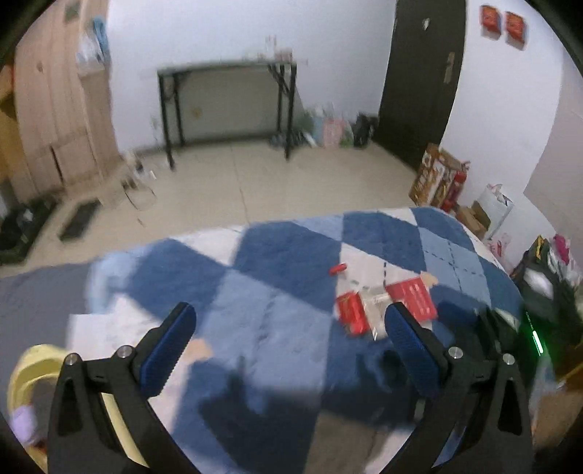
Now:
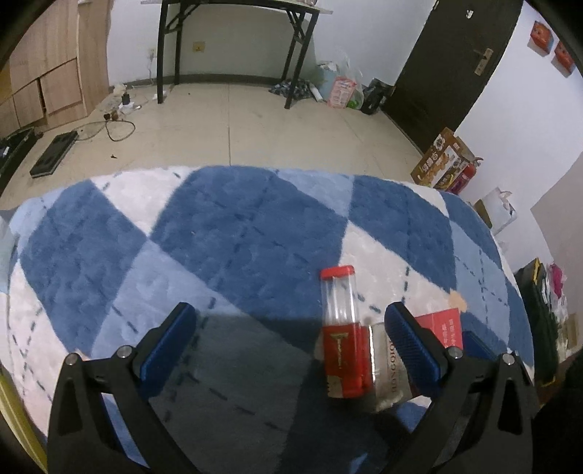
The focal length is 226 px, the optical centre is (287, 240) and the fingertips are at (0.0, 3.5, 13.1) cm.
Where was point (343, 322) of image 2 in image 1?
[345, 293]
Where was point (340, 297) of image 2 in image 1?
[342, 283]
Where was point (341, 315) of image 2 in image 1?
[343, 290]
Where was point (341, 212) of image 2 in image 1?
[336, 238]
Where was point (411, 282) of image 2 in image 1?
[389, 271]
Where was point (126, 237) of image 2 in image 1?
[212, 268]
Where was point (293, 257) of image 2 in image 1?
[313, 266]
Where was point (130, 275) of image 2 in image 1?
[220, 288]
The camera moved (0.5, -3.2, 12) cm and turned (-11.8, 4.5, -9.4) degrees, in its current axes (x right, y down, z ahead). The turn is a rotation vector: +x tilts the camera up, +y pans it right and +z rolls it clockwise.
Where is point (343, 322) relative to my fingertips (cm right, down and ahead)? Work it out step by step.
Match in image 1: (345, 293)
Lens distortion: small
With the camera's turn undone = (345, 293) rotated by (11.8, -4.5, 9.4) degrees = (320, 252)
Parallax in y = 252 − 322 = -70 px
Pixels from centre = 252 − 240 = 12 px
Depth = (focal length × move down − pixels from centre × move ahead) / parallax = (226 × (-3.2) − 12 × 12) / (-70) = (-723.2 − 144) / (-70) = -867.2 / (-70) = 12.4 cm
Right of the camera ≈ 3.3 cm
Down from the camera ≈ 4.9 cm
From the fingertips = (right, down, depth) − fingertips = (3.3, 4.9, 12.4) − (0.0, 3.5, 13.1) = (3.3, 1.4, -0.7) cm
Is that point where the fingertips would close? maybe
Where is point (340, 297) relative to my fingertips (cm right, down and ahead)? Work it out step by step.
Match in image 1: (342, 283)
Lens distortion: small
With the camera's turn undone = (342, 283) rotated by (11.8, -4.5, 9.4) degrees = (319, 242)
Parallax in y = 242 − 297 = -55 px
Pixels from centre = 242 − 240 = 2 px
Depth = (focal length × move down − pixels from centre × move ahead) / parallax = (226 × (-3.2) − 2 × 12) / (-55) = (-723.2 − 24) / (-55) = -747.2 / (-55) = 13.6 cm
Right of the camera ≈ 3.3 cm
Down from the camera ≈ 3.6 cm
From the fingertips = (right, down, depth) − fingertips = (3.3, 3.6, 13.6) − (0.0, 3.5, 13.1) = (3.3, 0.1, 0.5) cm
Is that point where the fingertips would close? maybe
